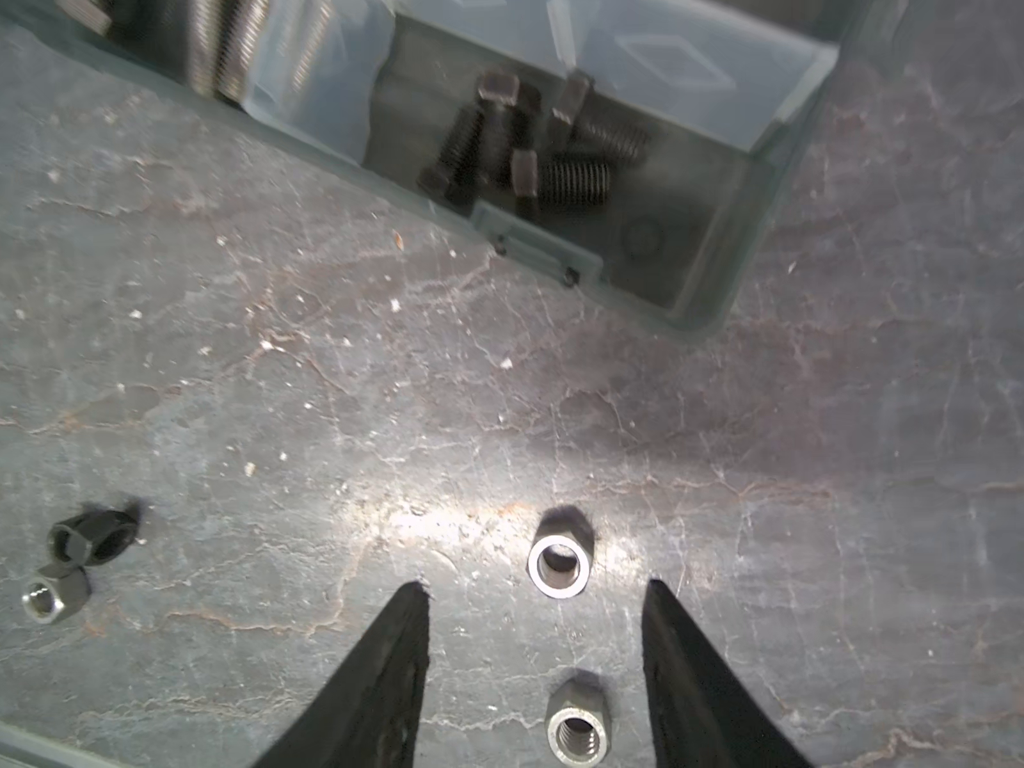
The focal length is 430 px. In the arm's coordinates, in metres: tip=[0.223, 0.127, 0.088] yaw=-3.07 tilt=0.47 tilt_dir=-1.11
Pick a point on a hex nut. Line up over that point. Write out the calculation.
Hex nut: at (560, 555)
Where the gripper would land: (568, 493)
Offset right in the picture: about -0.004 m
Offset up in the picture: about -0.024 m
Picture right, in the arm's axes = (cos(yaw), sin(yaw)) = (cos(-3.07), sin(-3.07)) = (-0.997, -0.072)
Picture up, in the arm's axes = (-sin(yaw), cos(yaw)) = (0.072, -0.997)
Move = offset right * picture right + offset up * picture up = -0.004 * (-0.997, -0.072) + (-0.024) * (0.072, -0.997) = (0.002, 0.024) m
Target = tip + move = (0.223, 0.127) + (0.002, 0.024) = (0.225, 0.151) m
Length of the move = sqrt(0.002^2 + 0.024^2) = 0.024 m
Lined up to begin with (within 0.02 m)? 0.024 >= 0.02, so no
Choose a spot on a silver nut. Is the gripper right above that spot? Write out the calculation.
Silver nut: at (56, 587)
Where the gripper would land: (568, 493)
Offset right in the picture: about -0.248 m
Offset up in the picture: about -0.053 m
Picture right, in the arm's axes = (cos(yaw), sin(yaw)) = (cos(-3.07), sin(-3.07)) = (-0.997, -0.072)
Picture up, in the arm's axes = (-sin(yaw), cos(yaw)) = (0.072, -0.997)
Move = offset right * picture right + offset up * picture up = -0.248 * (-0.997, -0.072) + (-0.053) * (0.072, -0.997) = (0.243, 0.071) m
Target = tip + move = (0.223, 0.127) + (0.243, 0.071) = (0.466, 0.198) m
Length of the move = sqrt(0.243^2 + 0.071^2) = 0.253 m
Lined up (within 0.02 m)? 0.253 >= 0.02, so no
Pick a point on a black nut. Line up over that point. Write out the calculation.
Black nut: at (86, 539)
Where the gripper would land: (568, 493)
Offset right in the picture: about -0.214 m
Offset up in the picture: about -0.025 m
Picture right, in the arm's axes = (cos(yaw), sin(yaw)) = (cos(-3.07), sin(-3.07)) = (-0.997, -0.072)
Picture up, in the arm's axes = (-sin(yaw), cos(yaw)) = (0.072, -0.997)
Move = offset right * picture right + offset up * picture up = -0.214 * (-0.997, -0.072) + (-0.025) * (0.072, -0.997) = (0.212, 0.040) m
Target = tip + move = (0.223, 0.127) + (0.212, 0.040) = (0.435, 0.167) m
Length of the move = sqrt(0.212^2 + 0.040^2) = 0.216 m
Lined up to begin with (within 0.02 m)? 0.216 >= 0.02, so no
